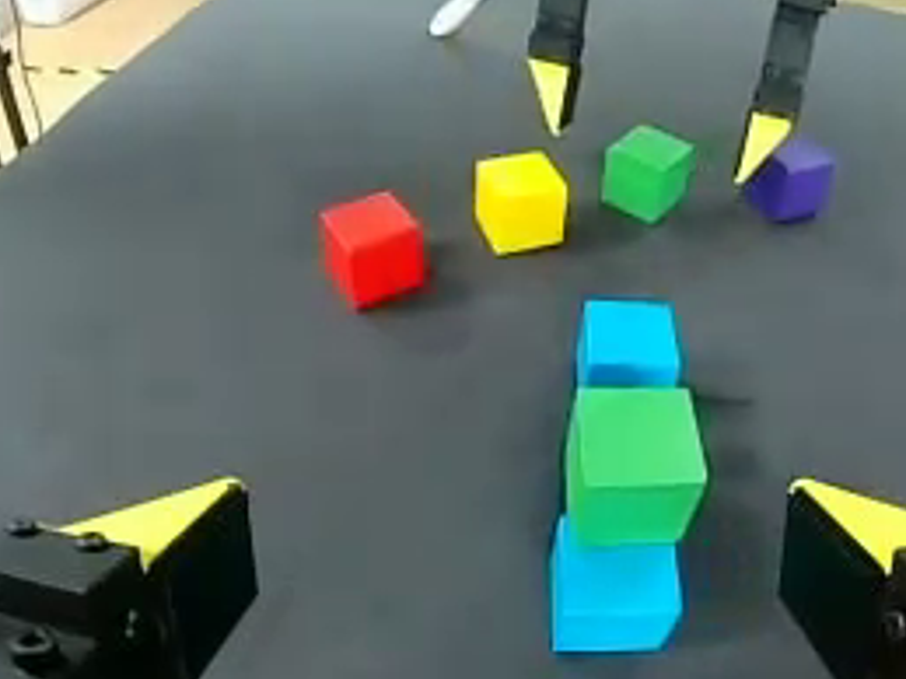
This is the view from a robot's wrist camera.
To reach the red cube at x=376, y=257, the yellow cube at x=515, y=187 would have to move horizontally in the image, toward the left.
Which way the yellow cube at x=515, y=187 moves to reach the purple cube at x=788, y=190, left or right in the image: right.
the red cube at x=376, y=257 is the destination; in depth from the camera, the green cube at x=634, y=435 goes farther
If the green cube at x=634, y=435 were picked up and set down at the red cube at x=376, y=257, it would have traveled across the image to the left.
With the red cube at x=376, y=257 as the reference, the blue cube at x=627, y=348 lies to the right in the picture.
